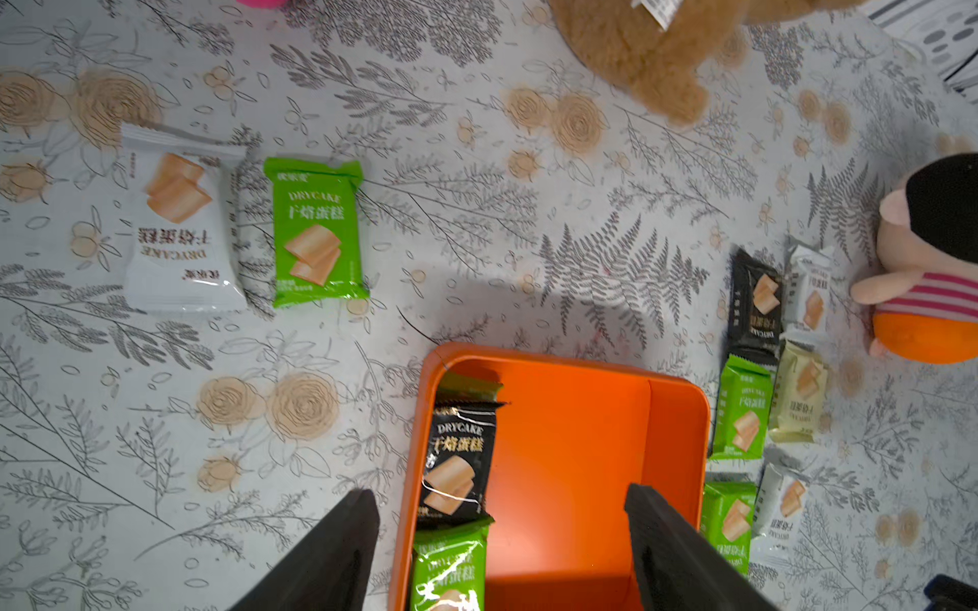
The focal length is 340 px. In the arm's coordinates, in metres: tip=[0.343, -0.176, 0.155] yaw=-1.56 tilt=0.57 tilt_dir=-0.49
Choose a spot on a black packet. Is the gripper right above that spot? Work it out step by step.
Black packet: pixel (463, 421)
Going straight down, the gripper lands at: (439, 404)
Gap right in the image ≈ 0.015 m
Gap up in the image ≈ -0.011 m
Image right, in the arm's axes = (cos(yaw), sin(yaw)) = (cos(-1.56), sin(-1.56)) = (0.011, -1.000)
Image up, in the arm's axes = (-sin(yaw), cos(yaw)) = (1.000, 0.011)
Move = gap right × image right + gap up × image up = 0.015 × (0.011, -1.000) + (-0.011) × (1.000, 0.011) = (-0.011, -0.015) m
Target = tip + move = (0.343, -0.176) + (-0.011, -0.015) = (0.332, -0.191) m
Distance to move = √((-0.011)² + (-0.015)²) = 0.019 m
Lined up (within 0.02 m)? 0.019 < 0.02, so yes
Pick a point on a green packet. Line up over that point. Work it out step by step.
Green packet: pixel (314, 189)
Going straight down, the gripper lands at: (439, 404)
Gap right in the image ≈ -0.072 m
Gap up in the image ≈ 0.119 m
Image right, in the arm's axes = (cos(yaw), sin(yaw)) = (cos(-1.56), sin(-1.56)) = (0.011, -1.000)
Image up, in the arm's axes = (-sin(yaw), cos(yaw)) = (1.000, 0.011)
Move = gap right × image right + gap up × image up = -0.072 × (0.011, -1.000) + 0.119 × (1.000, 0.011) = (0.118, 0.073) m
Target = tip + move = (0.343, -0.176) + (0.118, 0.073) = (0.461, -0.103) m
Distance to move = √(0.118² + 0.073²) = 0.139 m
Lined up already (within 0.02 m)? 0.139 ≥ 0.02, so no
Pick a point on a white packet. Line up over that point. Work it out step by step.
White packet: pixel (181, 272)
Going straight down, the gripper lands at: (439, 404)
Gap right in the image ≈ -0.136 m
Gap up in the image ≈ 0.070 m
Image right, in the arm's axes = (cos(yaw), sin(yaw)) = (cos(-1.56), sin(-1.56)) = (0.011, -1.000)
Image up, in the arm's axes = (-sin(yaw), cos(yaw)) = (1.000, 0.011)
Move = gap right × image right + gap up × image up = -0.136 × (0.011, -1.000) + 0.070 × (1.000, 0.011) = (0.069, 0.137) m
Target = tip + move = (0.343, -0.176) + (0.069, 0.137) = (0.412, -0.039) m
Distance to move = √(0.069² + 0.137²) = 0.153 m
Lined up already (within 0.02 m)? 0.153 ≥ 0.02, so no
